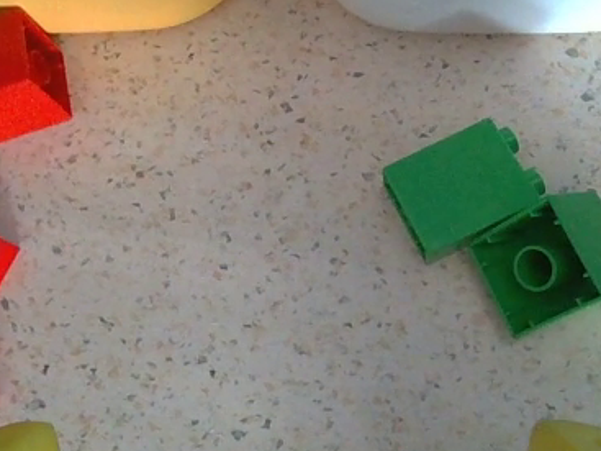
Q: Is the spot at column 331, row 423 at a shallower depth than the spot at column 385, row 63? (Y/N)
A: Y.
Q: Estimate the true distance between the spot at column 113, row 323 and the spot at column 331, row 423. Give it in inches. Just the number.
A: 3.2
Q: Please tell me the depth of the spot at column 297, row 374 as seen from the camera. Give it in inches. Just the number.
A: 8.1
Q: Estimate the distance that separates the spot at column 241, row 176 and the spot at column 203, row 309. Give it in inches. Just the number.
A: 1.9
Q: Estimate the distance from the camera to the spot at column 113, row 323. Give it in inches. Just the number.
A: 8.7
